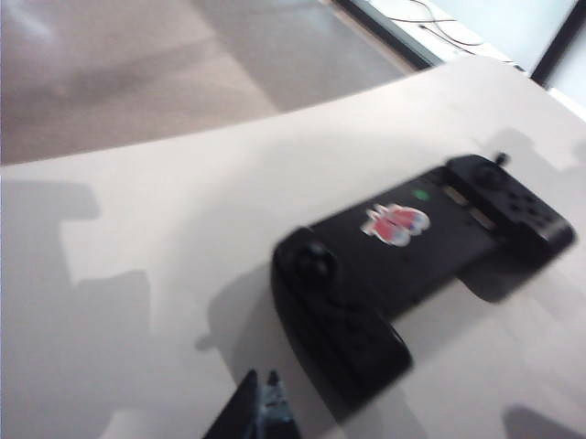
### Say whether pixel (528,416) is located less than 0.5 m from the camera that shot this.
Yes

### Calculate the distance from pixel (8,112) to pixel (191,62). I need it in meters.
0.64 m

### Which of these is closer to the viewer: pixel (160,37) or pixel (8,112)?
Pixel (8,112)

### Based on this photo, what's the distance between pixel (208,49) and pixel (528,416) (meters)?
1.71 m

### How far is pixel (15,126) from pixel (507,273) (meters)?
1.44 m

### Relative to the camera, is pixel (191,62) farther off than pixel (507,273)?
Yes

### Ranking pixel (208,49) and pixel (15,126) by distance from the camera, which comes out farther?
Pixel (208,49)

